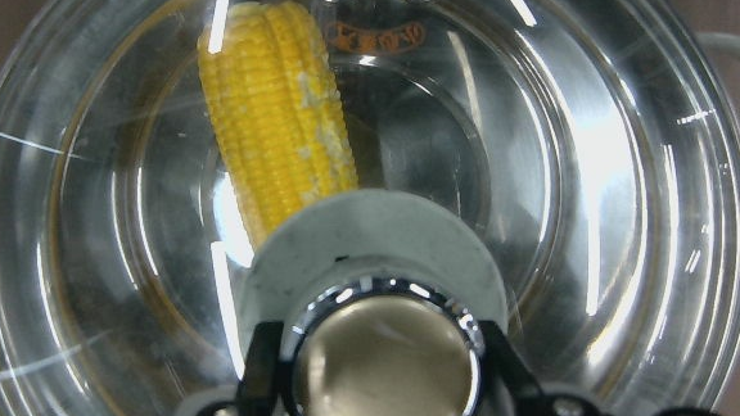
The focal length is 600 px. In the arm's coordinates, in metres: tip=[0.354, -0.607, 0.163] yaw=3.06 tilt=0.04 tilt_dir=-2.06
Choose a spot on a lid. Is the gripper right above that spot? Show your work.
Lid: at (533, 86)
Where the gripper would land: (375, 353)
Offset right in the picture ≈ 0.071 m
Offset up in the picture ≈ 0.070 m
Picture right, in the arm's axes = (cos(yaw), sin(yaw)) = (cos(3.06), sin(3.06)) = (-0.997, 0.082)
Picture up, in the arm's axes = (-sin(yaw), cos(yaw)) = (-0.082, -0.997)
Move = offset right × picture right + offset up × picture up = 0.071 × (-0.997, 0.082) + 0.070 × (-0.082, -0.997) = (-0.077, -0.064) m
New position = tip + move = (0.354, -0.607) + (-0.077, -0.064) = (0.277, -0.671) m
Length of the move = √((-0.077)² + (-0.064)²) = 0.100 m
Lined up (within 0.02 m)? 0.100 ≥ 0.02, so no
